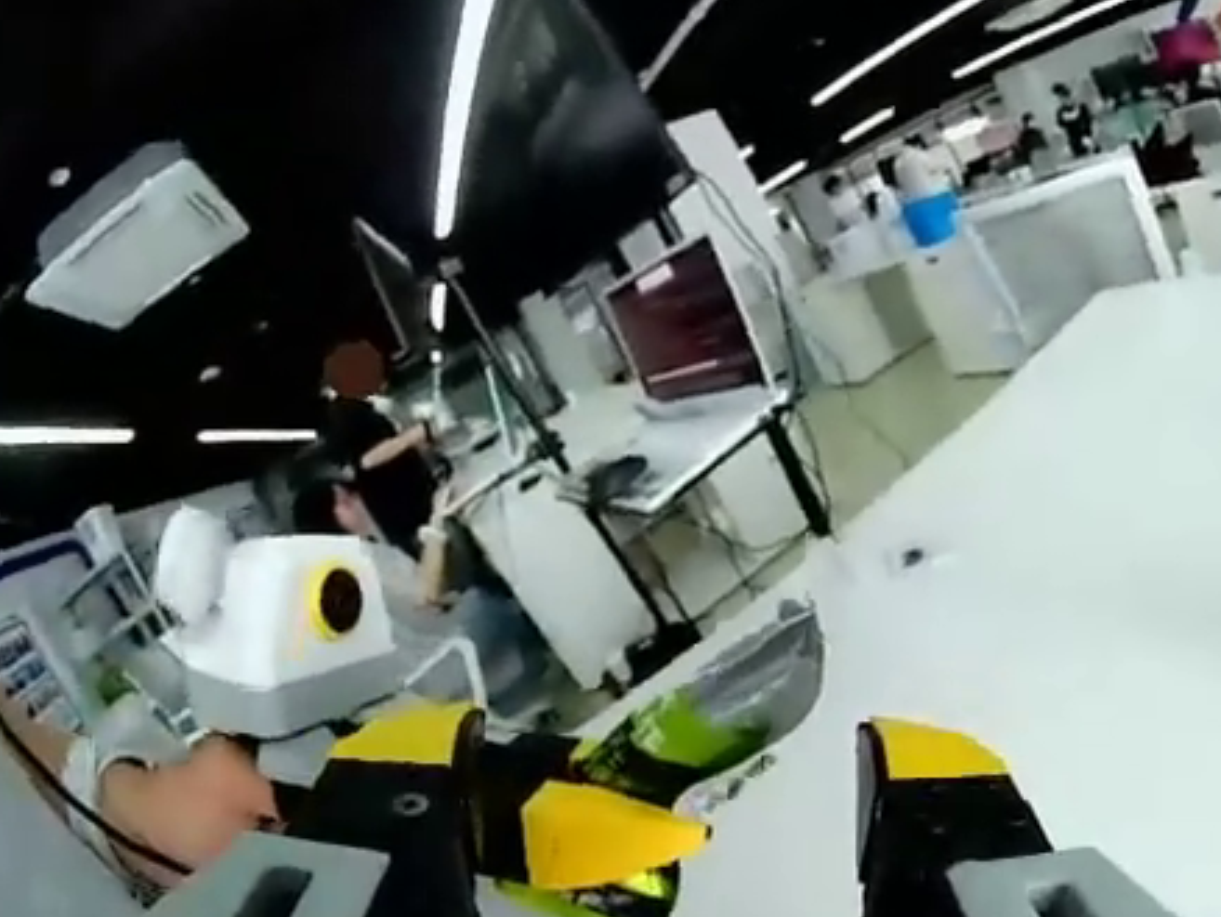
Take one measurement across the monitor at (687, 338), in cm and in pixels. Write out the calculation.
Actual size ≈ 20.7 cm
Opposite edges: (653, 263), (710, 390)
Apparent size = √((710 - 653)² + (390 - 263)²) = 139 px
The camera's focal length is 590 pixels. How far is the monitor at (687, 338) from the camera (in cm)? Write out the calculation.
Depth = focal length × actual size / apparent size = 590 × 20.7 / 139 = 87.9 cm
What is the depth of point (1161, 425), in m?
0.44
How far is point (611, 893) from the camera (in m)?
0.13
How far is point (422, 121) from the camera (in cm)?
271.1
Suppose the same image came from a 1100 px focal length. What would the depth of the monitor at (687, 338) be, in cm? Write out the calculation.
Depth = focal length × actual size / apparent size = 1100 × 20.7 / 139 = 163.8 cm
